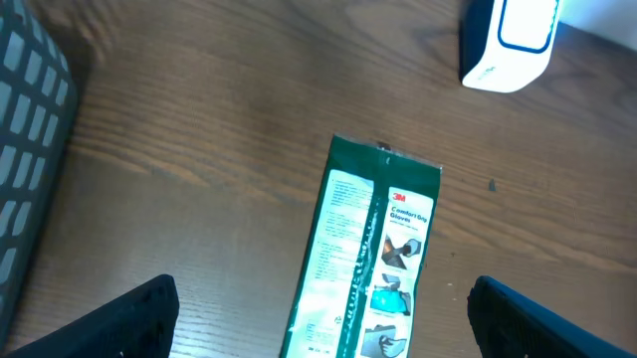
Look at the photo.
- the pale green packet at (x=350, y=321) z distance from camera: 34 cm
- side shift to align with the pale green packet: 3 cm right
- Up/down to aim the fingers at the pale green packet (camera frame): Down
